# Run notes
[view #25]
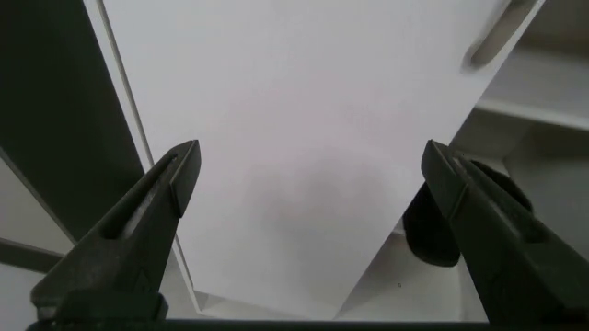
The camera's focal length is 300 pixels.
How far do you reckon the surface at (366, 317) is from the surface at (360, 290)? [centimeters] about 4.2 cm
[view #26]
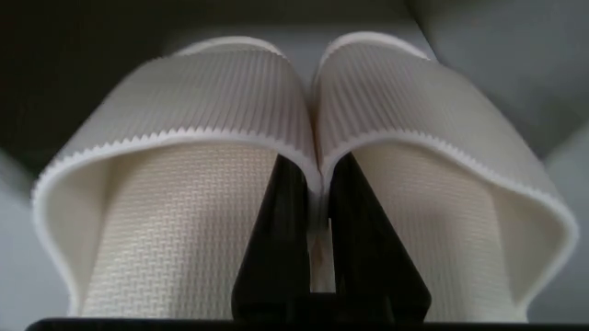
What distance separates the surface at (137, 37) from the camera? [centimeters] about 25.7 cm
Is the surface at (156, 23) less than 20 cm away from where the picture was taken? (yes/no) no
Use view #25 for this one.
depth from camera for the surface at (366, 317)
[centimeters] about 49.5 cm
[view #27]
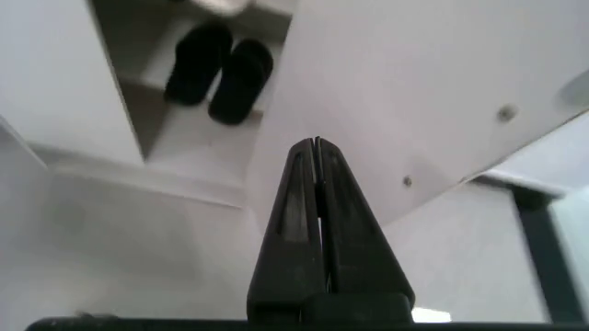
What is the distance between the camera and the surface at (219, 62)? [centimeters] about 60.2 cm
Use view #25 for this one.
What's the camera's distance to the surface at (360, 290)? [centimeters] about 51.2 cm
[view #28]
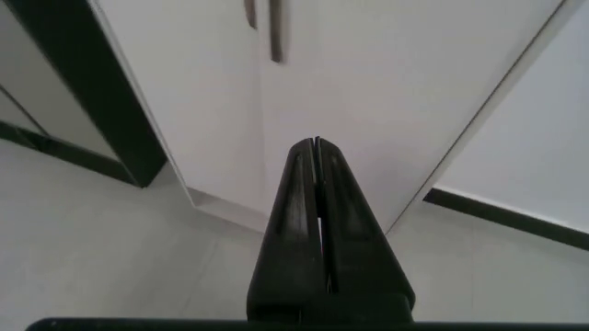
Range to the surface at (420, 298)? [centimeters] about 71.2 cm
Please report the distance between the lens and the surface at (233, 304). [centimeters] about 72.0 cm
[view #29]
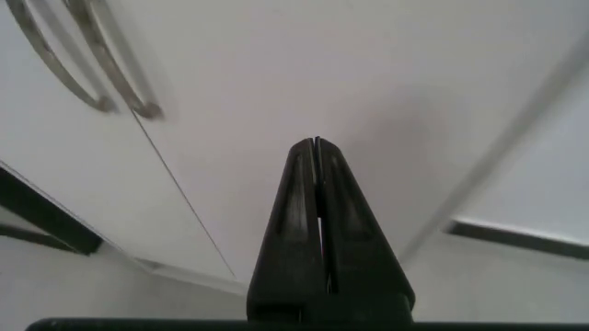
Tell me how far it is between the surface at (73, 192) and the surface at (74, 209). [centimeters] about 7.3 cm
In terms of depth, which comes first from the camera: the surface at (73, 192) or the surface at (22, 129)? the surface at (22, 129)
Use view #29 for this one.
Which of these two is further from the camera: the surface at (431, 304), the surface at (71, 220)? the surface at (71, 220)
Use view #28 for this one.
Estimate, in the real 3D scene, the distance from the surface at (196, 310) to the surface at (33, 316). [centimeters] about 39.7 cm
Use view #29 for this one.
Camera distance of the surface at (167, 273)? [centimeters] about 75.9 cm
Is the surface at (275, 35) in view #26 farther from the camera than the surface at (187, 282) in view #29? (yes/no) no
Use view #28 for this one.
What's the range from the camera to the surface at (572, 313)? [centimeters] about 69.5 cm
